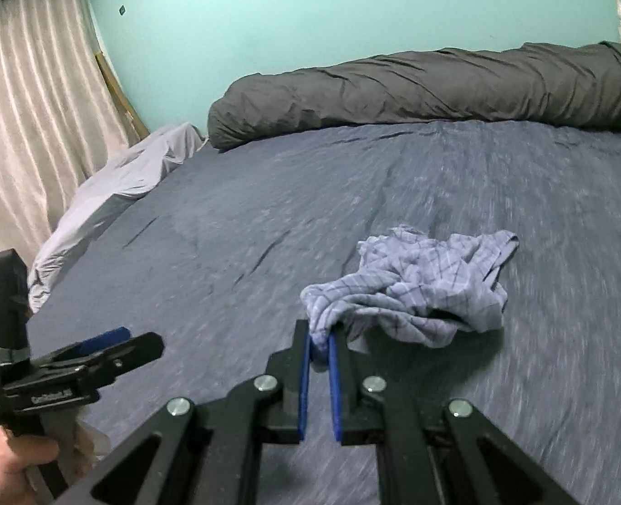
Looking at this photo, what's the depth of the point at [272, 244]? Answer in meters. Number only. 0.461
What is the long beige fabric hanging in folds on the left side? A curtain
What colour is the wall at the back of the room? Light mint green
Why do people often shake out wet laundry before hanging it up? Shaking it out loosens creases and helps it dry more evenly.
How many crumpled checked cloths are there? One
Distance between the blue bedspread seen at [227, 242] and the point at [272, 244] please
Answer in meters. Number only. 0.111
